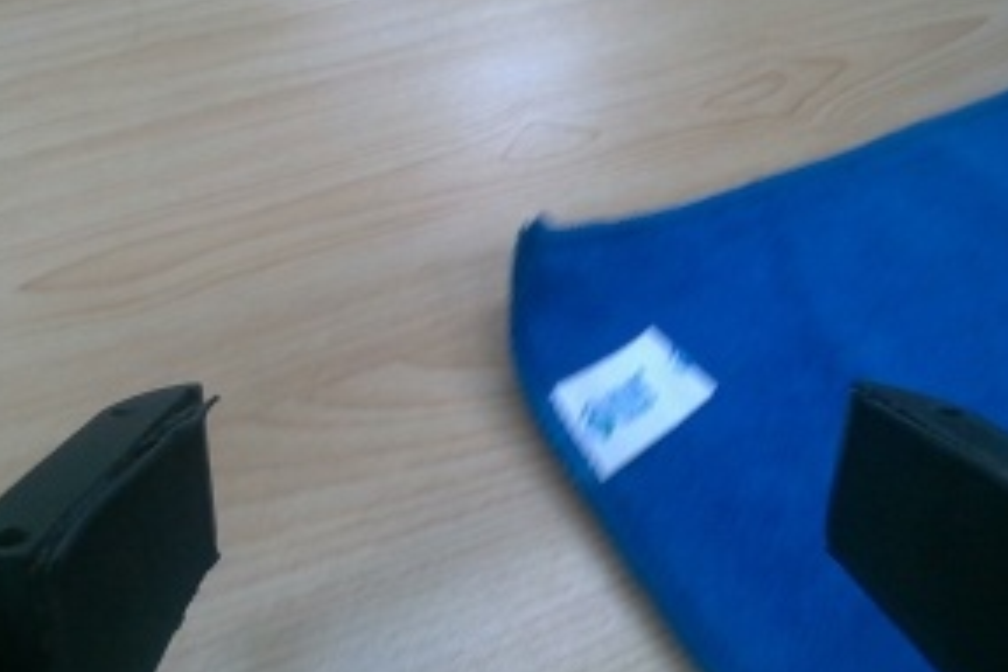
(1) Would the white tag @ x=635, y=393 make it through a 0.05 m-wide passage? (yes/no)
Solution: yes
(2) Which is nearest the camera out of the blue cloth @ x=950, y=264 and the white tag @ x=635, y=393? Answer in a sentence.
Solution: Of the blue cloth @ x=950, y=264 and the white tag @ x=635, y=393, nearest the camera position is the white tag.
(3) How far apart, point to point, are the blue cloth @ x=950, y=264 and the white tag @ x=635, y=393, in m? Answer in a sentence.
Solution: The distance from the blue cloth @ x=950, y=264 to the white tag @ x=635, y=393 is 0.100 m.
